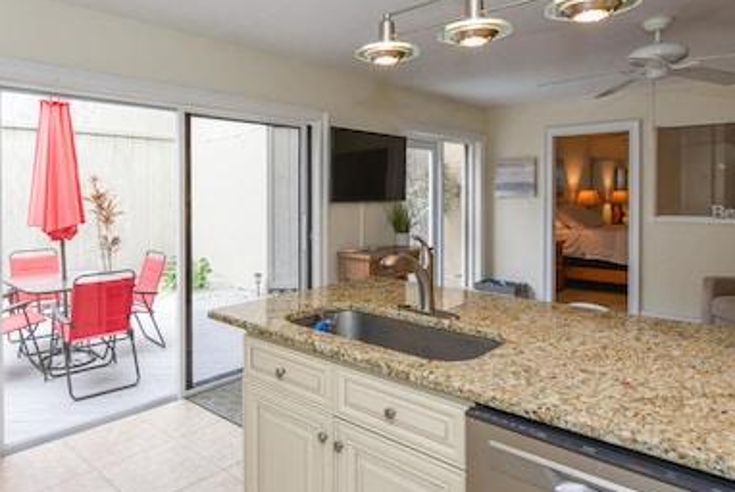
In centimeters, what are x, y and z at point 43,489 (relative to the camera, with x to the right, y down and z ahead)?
(-150, 113, 226)

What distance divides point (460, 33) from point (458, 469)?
4.05 ft

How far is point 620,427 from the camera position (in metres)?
1.12

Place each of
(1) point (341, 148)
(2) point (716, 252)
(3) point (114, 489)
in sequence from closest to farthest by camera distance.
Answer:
(3) point (114, 489), (1) point (341, 148), (2) point (716, 252)

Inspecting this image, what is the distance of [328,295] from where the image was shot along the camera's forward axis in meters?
2.36

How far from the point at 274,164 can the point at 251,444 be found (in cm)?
268

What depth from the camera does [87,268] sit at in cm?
571

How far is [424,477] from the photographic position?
1401mm

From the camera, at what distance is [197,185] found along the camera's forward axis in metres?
3.45

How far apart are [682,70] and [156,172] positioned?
5.31 m

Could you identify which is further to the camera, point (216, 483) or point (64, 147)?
point (64, 147)

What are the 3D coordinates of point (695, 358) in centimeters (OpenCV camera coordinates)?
(85, 30, 160)

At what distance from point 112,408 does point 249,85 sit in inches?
91.9

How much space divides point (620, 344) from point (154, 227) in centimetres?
572

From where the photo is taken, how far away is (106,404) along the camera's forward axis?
322 centimetres

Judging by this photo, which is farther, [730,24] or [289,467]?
[730,24]

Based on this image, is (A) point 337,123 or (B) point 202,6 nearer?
(B) point 202,6

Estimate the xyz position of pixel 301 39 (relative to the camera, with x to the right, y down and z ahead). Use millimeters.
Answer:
(-455, -1350, 3426)

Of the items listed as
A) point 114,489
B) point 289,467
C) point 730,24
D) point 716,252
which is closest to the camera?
point 289,467

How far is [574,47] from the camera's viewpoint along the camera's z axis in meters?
4.01

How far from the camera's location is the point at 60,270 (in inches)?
171

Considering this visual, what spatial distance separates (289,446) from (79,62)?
7.49 feet

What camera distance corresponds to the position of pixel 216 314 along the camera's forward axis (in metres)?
1.96
